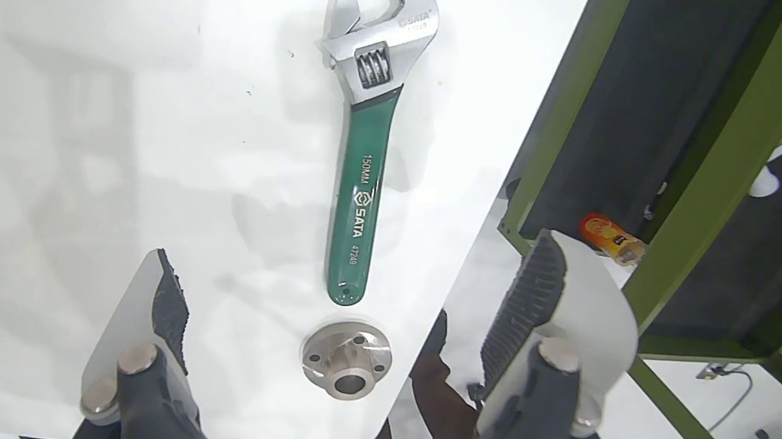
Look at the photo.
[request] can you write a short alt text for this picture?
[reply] a gripper hovers over a white table holding a hand tool and a round metal part.
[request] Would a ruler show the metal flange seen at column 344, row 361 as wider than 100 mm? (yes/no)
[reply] no
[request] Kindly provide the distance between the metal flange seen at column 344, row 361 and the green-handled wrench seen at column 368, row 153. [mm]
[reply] Roughly 119 mm in a straight line.
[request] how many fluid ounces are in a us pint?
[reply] there are 16 us fluid ounces in a us pint.
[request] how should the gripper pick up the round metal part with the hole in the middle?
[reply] grip it firmly around the raised collar
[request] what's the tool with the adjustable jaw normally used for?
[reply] it's used for gripping and turning nuts and bolts of different sizes.
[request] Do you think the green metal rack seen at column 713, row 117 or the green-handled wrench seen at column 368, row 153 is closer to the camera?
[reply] The green-handled wrench is nearer.
